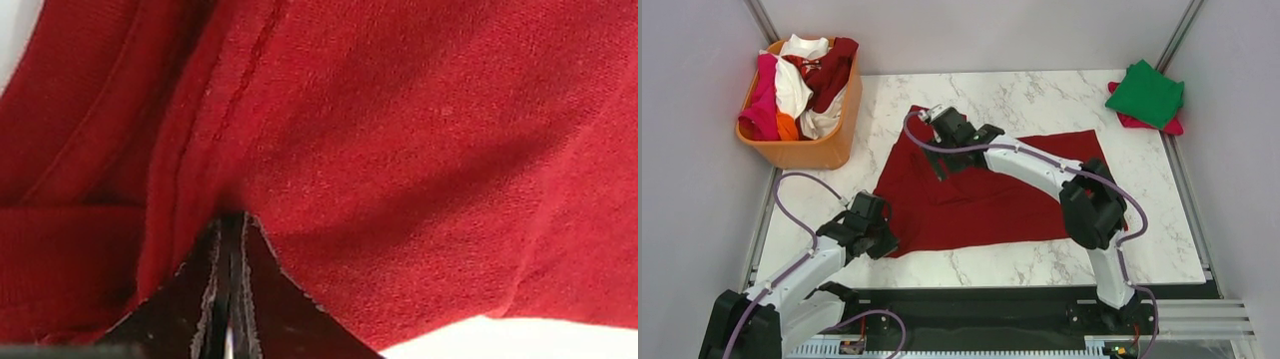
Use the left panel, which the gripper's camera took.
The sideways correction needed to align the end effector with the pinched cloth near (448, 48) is 47 mm right.
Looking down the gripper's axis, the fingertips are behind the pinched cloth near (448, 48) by 26 mm.
